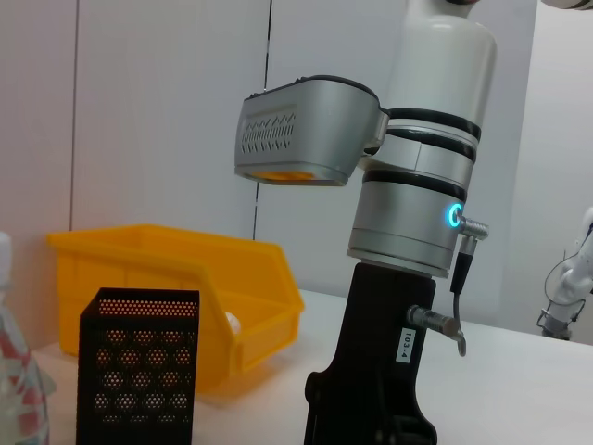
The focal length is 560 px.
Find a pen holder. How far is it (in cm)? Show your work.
Pixel: (139, 333)
Edges: (79, 365), (196, 369)
Size in the image = sqrt((196 - 79)^2 + (369 - 365)^2) = 117 px
Actual size: about 7.1 cm
Depth = focal length * actual size / size in the image = 560 * 7.1 / 117 = 34.0 cm
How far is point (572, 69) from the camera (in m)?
2.342
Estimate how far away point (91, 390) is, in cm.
35.2
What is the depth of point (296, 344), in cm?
66.2
